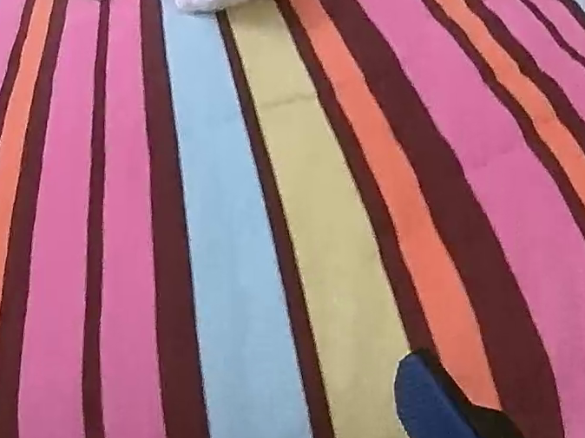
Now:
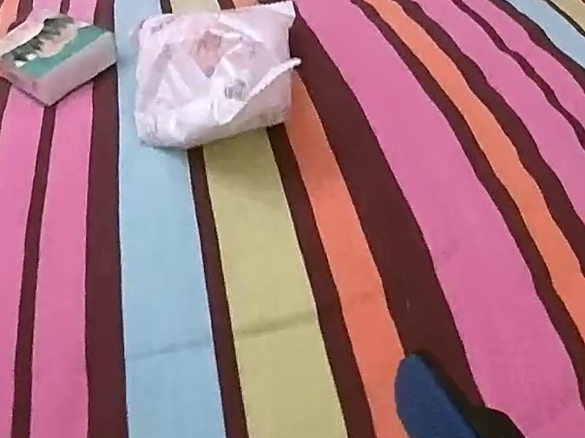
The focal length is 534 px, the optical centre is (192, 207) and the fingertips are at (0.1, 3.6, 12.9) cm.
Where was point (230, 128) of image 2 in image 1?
out of view
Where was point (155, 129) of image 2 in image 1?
out of view
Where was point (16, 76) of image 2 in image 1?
out of view
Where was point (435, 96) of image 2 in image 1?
out of view
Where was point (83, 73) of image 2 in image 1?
out of view
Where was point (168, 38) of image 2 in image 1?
out of view
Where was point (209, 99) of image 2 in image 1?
out of view
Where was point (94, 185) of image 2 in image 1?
[145, 40]
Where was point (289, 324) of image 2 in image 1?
[297, 101]
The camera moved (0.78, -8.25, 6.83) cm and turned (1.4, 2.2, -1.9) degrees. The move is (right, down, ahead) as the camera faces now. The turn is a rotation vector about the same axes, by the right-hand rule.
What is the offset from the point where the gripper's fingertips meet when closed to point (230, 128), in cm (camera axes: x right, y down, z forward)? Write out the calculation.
In image 1: out of view, so can't triangulate
Estimated depth ≈ 21.1 cm
Right of the camera = (x - centre x) · depth / focal length = (230 - 192) · 21.1 / 534 = 1.5 cm
Down from the camera = (y - centre y) · depth / focal length = (128 - 207) · 21.1 / 534 = -3.1 cm
Offset = (right, down, depth) - fingertips = (1.5, -3.1, 21.1) - (0.1, 3.6, 12.9) = (1.4, -6.7, 8.2) cm
Would the fingertips close on that exact spot? no
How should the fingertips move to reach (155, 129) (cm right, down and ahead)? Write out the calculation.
In image 1: out of view, so can't triangulate
Estimated depth ≈ 23.7 cm
Right of the camera = (x - centre x) · depth / focal length = (155 - 192) · 23.7 / 534 = -1.6 cm
Down from the camera = (y - centre y) · depth / focal length = (129 - 207) · 23.7 / 534 = -3.5 cm
Offset = (right, down, depth) - fingertips = (-1.6, -3.5, 23.7) - (0.1, 3.6, 12.9) = (-1.7, -7.1, 10.8) cm
Would the fingertips close on that exact spot? no
